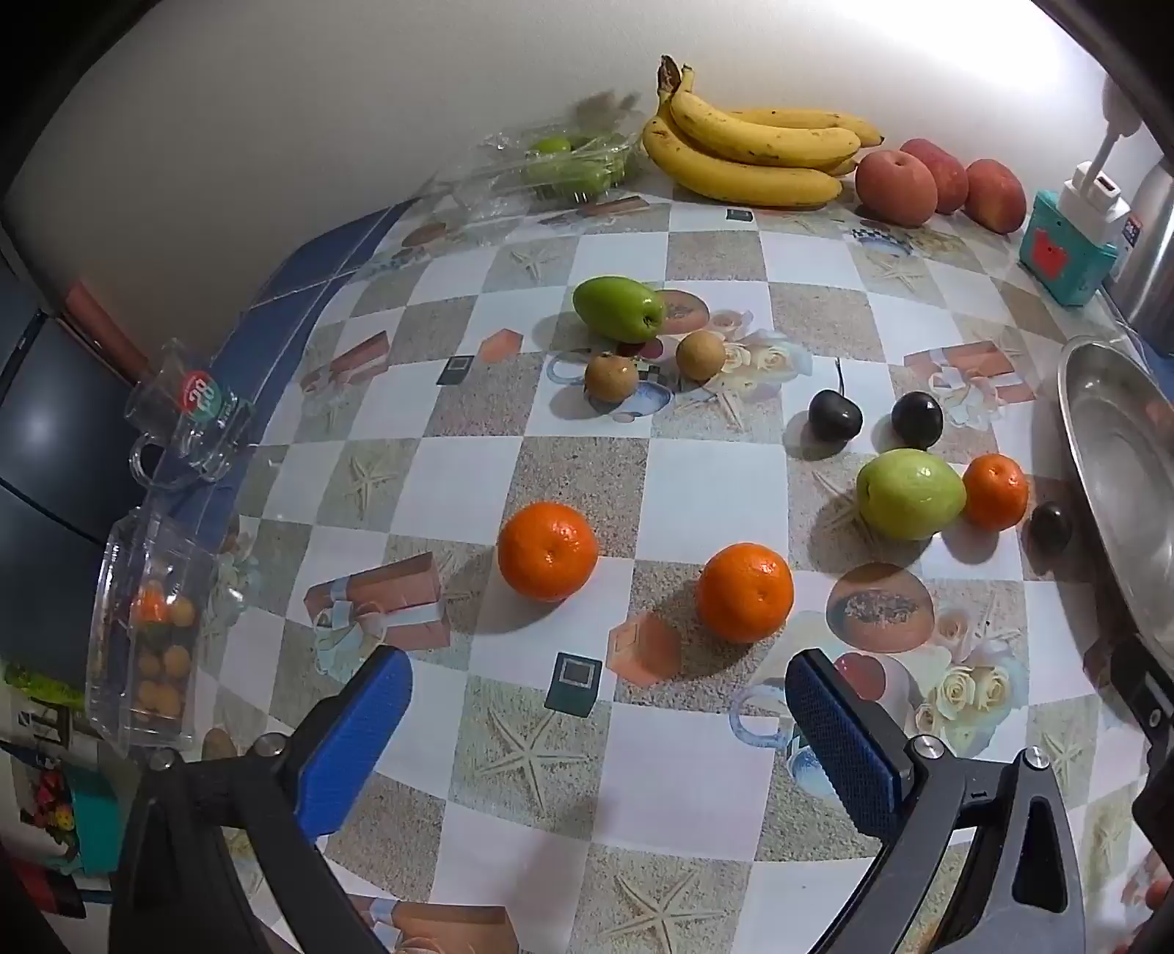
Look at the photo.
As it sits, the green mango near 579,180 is 3.9 centimeters tall.
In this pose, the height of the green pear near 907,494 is 3.3 centimeters.
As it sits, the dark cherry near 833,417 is 1.7 centimeters tall.
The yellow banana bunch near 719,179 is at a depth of 27.2 centimeters.
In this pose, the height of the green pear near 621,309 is 3.1 centimeters.
